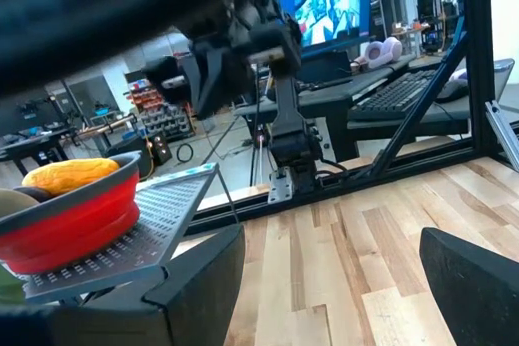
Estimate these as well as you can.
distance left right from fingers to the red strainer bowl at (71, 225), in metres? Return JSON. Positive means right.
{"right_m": -0.241}
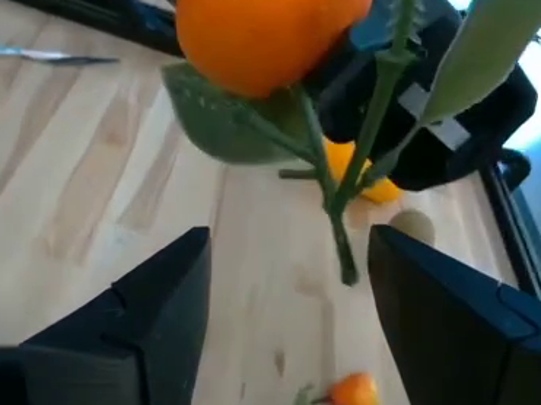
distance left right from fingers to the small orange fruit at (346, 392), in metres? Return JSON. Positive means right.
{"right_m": 0.058}
